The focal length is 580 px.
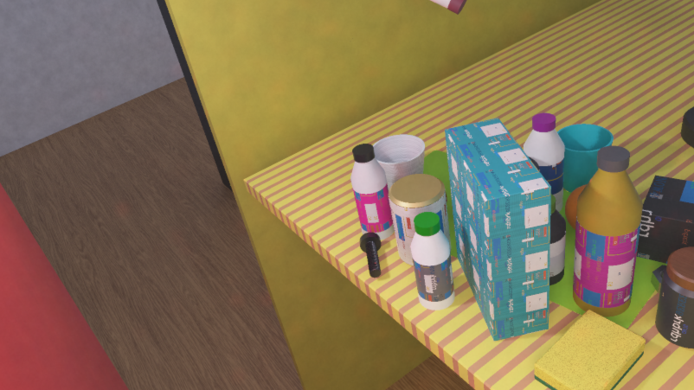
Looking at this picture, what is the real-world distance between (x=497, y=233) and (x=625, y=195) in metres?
0.137

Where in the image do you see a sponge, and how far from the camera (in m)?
(589, 360), 0.606 m

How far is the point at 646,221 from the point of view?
0.706m

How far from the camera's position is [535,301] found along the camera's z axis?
648 mm

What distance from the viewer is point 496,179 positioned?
0.586 meters

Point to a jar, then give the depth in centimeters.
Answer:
(693, 297), 57.8 centimeters

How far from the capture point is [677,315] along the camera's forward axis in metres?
0.602

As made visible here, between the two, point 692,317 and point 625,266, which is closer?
point 692,317

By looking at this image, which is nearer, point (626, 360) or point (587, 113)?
point (626, 360)

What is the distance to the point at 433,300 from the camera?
72.2 centimetres

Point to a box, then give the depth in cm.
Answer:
(501, 226), 58.2 cm

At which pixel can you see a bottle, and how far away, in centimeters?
(607, 236), 61.0 centimeters

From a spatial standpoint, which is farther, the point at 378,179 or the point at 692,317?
the point at 378,179

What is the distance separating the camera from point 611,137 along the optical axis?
2.707 ft

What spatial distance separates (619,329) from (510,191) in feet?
0.688

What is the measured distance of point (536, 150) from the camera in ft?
2.575

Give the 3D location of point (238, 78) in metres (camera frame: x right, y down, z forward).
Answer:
(-0.192, -0.207, 1.033)

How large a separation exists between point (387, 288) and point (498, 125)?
0.855 feet

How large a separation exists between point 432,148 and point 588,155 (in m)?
0.298

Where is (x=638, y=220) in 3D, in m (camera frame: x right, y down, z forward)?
(0.302, 0.026, 0.605)

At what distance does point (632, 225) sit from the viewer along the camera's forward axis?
0.603 metres
